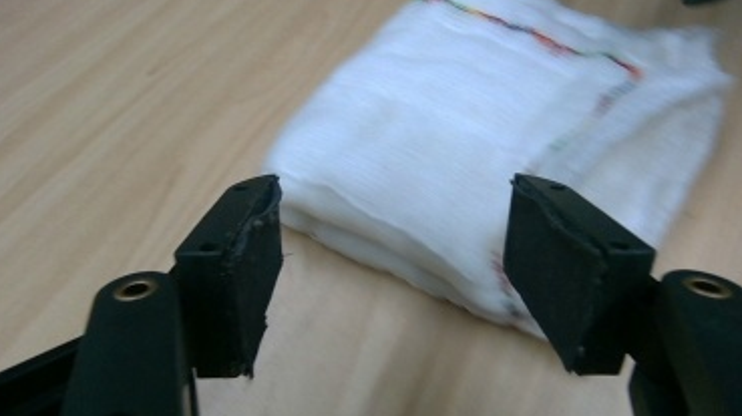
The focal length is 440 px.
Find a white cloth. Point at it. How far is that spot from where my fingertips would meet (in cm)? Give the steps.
Where the fingertips would meet: at (385, 200), depth ≈ 10.8 cm
White cloth: at (527, 89), depth ≈ 16.2 cm
Forward = object depth − fingertip depth = 16.2 − 10.8 = 5.4 cm
Right of the fingertips ≈ 5.6 cm
Down from the fingertips ≈ -4.4 cm
Distance = √(forward² + right² + down²) = √(5.4² + 5.6² + (-4.4)²) = 8.9 cm
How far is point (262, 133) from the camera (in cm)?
20.3
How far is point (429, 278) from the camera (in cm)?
14.8
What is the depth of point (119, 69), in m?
0.242
